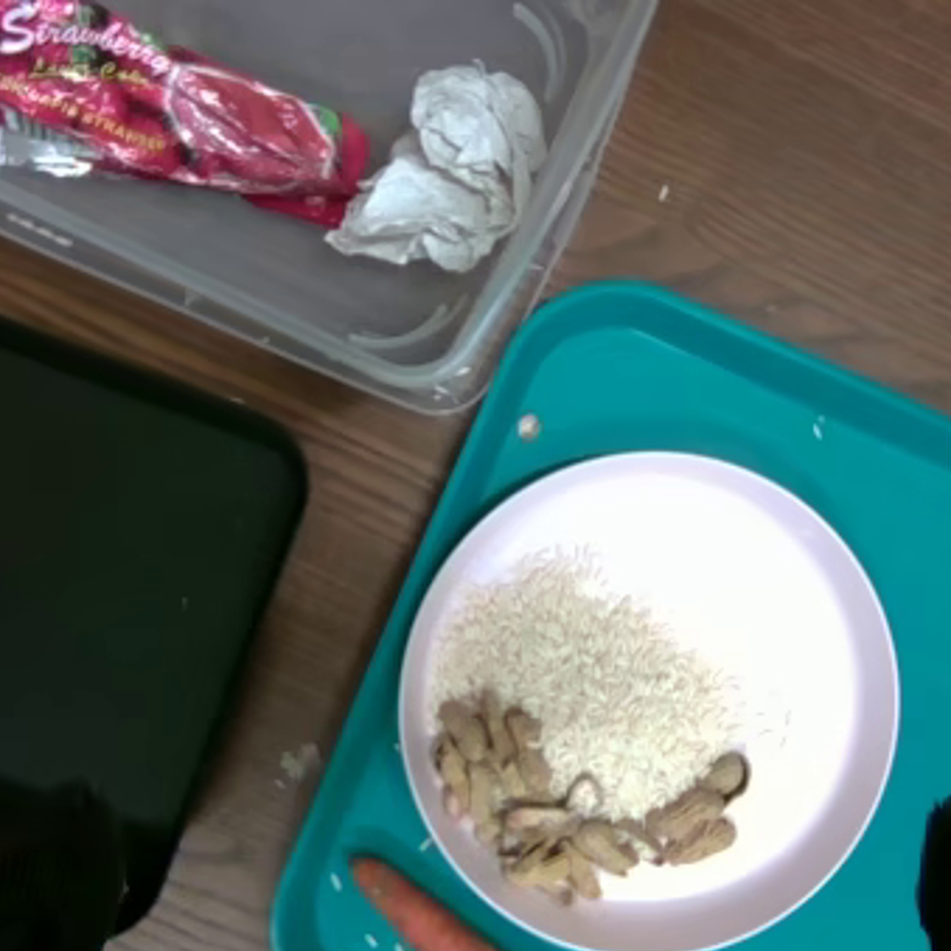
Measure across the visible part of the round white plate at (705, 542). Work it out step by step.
Real span ≈ 18.7 cm
Edge pixels: (399, 705), (896, 705)
Apparent span = 896 - 399 = 497 px
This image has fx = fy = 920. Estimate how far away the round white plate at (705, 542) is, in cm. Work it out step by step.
Depth = focal length × real span / apparent span = 920 × 18.7 / 497 = 34.6 cm
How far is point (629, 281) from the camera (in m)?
0.341
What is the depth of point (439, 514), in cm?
33.3
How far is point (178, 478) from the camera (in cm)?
33.7
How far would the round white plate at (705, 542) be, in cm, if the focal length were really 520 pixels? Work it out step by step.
Depth = focal length × real span / apparent span = 520 × 18.7 / 497 = 19.6 cm
